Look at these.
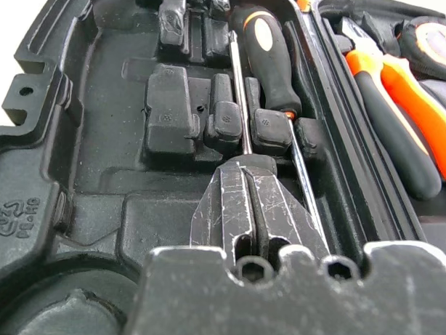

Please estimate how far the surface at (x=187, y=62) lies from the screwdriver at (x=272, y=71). About 4.9 cm
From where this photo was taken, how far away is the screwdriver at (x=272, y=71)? About 14.5 cm
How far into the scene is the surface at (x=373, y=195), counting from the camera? About 10.8 cm
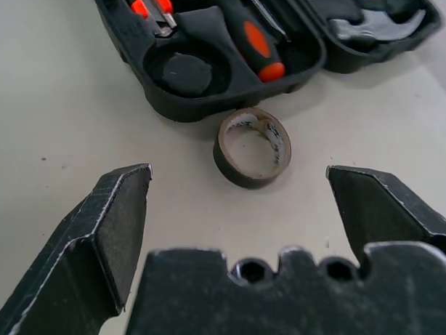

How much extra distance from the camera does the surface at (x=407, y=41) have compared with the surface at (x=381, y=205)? About 16.5 cm
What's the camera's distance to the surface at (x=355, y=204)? About 8.9 cm
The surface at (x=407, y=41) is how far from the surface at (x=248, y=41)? About 14.0 cm
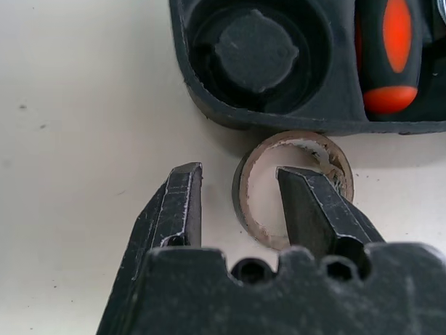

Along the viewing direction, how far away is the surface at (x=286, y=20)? About 11.8 cm
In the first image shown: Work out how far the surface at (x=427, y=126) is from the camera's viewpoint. About 16.0 cm
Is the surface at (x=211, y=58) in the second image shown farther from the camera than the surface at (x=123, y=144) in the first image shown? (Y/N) Y
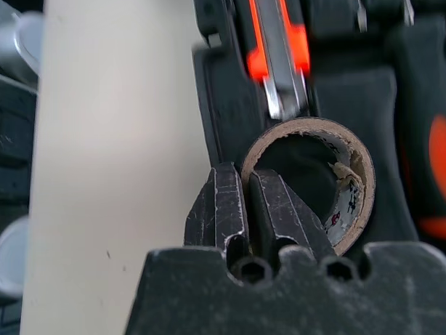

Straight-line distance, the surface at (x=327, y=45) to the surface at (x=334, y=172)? About 5.8 cm
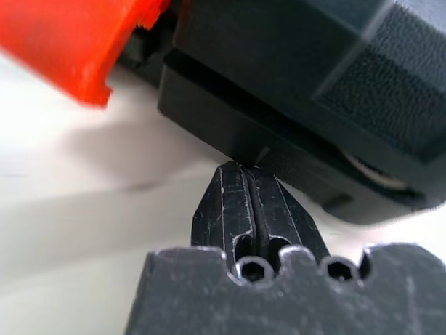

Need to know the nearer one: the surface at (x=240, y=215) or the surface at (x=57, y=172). The surface at (x=240, y=215)
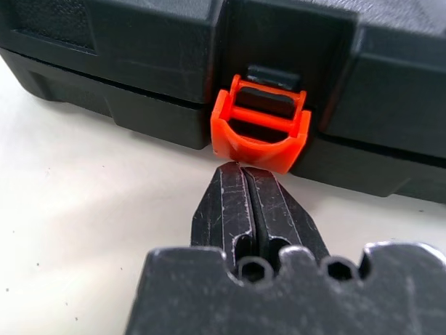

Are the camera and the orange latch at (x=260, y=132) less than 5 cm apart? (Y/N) N
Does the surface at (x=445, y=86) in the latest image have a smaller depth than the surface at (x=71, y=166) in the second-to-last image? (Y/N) Y
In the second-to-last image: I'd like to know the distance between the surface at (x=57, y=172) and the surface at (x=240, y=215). About 6.1 cm
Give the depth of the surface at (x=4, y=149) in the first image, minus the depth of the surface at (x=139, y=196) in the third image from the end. -5.5 cm
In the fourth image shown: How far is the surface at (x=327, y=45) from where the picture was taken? About 12.6 cm
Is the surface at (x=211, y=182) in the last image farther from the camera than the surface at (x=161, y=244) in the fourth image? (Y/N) N
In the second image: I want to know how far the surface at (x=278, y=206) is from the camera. About 18.2 cm
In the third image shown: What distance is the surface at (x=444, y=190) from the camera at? About 13.7 cm
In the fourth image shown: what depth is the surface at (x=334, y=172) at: About 10.8 cm
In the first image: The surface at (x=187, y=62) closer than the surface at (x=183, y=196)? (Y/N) N
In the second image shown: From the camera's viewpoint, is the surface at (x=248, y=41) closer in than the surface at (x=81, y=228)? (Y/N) N
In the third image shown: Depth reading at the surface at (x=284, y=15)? About 11.7 cm
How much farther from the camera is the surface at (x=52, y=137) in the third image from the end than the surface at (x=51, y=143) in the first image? 6.1 cm
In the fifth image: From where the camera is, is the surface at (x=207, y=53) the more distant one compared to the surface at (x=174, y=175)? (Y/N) N
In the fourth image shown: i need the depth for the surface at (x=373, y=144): About 11.1 cm
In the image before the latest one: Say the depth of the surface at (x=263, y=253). About 6.1 cm
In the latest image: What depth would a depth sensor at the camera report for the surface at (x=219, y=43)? About 7.4 cm
